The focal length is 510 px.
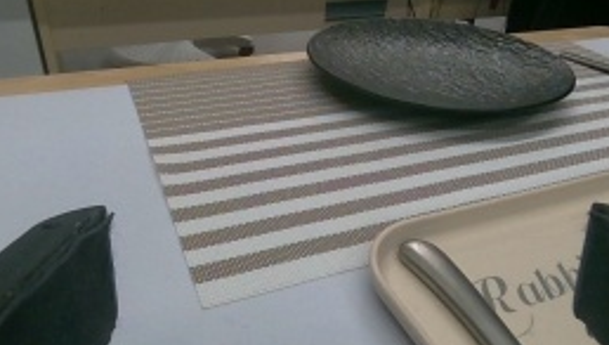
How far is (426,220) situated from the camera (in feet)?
0.789

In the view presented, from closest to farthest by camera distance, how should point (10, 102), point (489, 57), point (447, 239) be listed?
point (447, 239)
point (10, 102)
point (489, 57)

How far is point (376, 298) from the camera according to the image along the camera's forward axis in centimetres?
21.2

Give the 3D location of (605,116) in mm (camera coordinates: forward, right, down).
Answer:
(388, 224, -41)

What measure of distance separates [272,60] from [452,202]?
28.9cm

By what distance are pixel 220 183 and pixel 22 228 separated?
0.329 ft

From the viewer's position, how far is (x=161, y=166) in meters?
0.291

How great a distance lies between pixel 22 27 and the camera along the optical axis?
3.992ft

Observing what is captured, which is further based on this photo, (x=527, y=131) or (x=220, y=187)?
(x=527, y=131)

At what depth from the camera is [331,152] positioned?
31.7 centimetres

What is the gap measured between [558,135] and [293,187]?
0.645ft

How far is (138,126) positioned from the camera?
33.3 cm

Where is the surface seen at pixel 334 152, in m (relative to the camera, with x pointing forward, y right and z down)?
(0.318, 0.018, -0.012)

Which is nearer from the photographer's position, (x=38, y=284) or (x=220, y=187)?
(x=38, y=284)

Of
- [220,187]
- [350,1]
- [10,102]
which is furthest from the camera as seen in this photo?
[350,1]

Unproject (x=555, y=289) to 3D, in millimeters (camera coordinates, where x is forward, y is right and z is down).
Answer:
(220, 108, 50)

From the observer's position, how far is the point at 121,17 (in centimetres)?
133.2

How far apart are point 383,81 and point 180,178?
0.183 m

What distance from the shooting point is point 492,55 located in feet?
1.494

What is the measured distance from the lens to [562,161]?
0.324 metres

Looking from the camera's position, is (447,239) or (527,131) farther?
(527,131)

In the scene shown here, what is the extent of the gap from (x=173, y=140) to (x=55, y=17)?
1150 millimetres

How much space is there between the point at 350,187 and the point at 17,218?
0.170 meters
